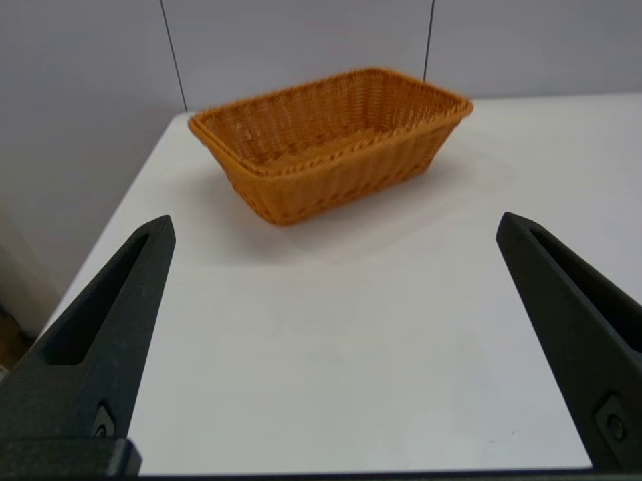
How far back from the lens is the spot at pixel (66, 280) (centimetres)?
I'd estimate 97.2 centimetres.
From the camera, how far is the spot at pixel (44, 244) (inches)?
Its depth is about 35.4 inches.
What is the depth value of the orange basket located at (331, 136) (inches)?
It's roughly 23.9 inches from the lens.
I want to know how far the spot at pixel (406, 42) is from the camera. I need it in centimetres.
Close to 68.0 centimetres.
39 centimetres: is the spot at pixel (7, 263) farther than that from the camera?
yes
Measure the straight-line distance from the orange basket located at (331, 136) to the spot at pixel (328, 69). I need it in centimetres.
It comes to 16.0 centimetres.
